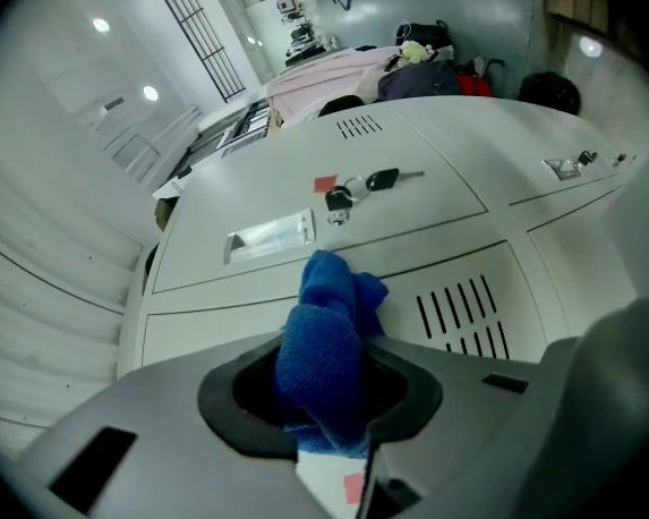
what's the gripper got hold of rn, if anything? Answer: a blue cloth
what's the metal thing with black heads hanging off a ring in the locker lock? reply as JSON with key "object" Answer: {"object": "keys"}
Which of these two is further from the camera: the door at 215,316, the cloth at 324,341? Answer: the door
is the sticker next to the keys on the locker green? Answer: No, it's red.
